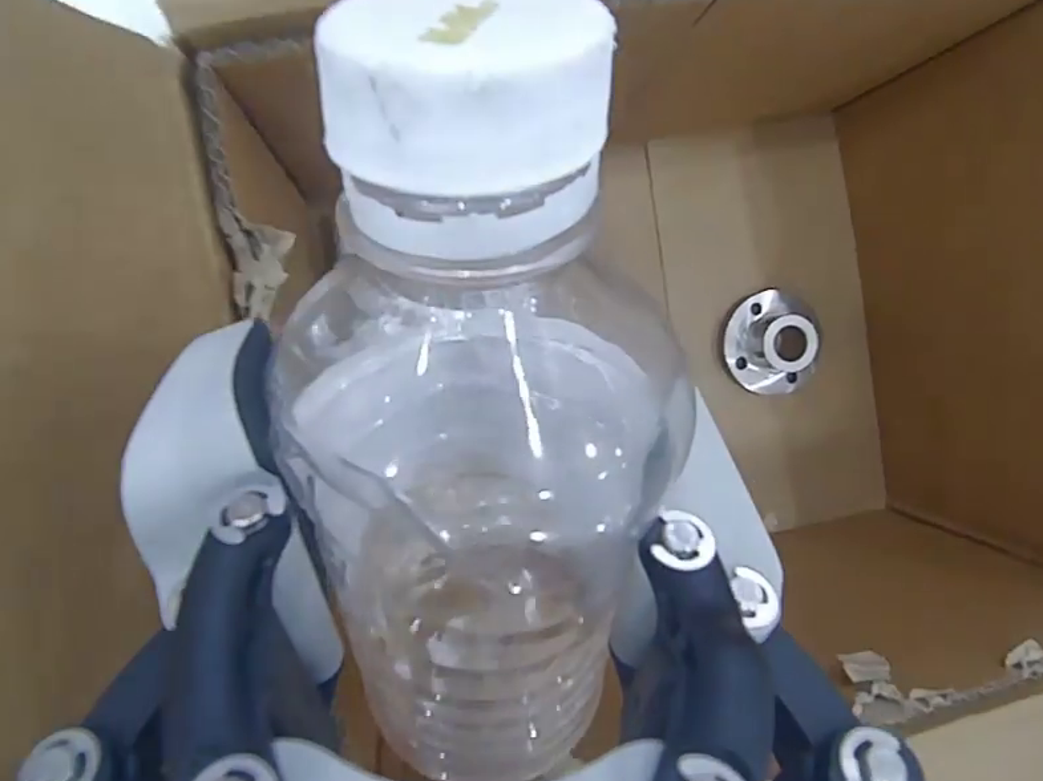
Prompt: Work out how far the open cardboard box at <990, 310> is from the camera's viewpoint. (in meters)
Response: Approx. 0.267 m

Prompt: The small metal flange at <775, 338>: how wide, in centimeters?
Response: Approx. 5.5 cm

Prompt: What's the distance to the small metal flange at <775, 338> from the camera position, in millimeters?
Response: Approx. 349 mm

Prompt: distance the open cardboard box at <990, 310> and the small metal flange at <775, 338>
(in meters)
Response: Approx. 0.100 m

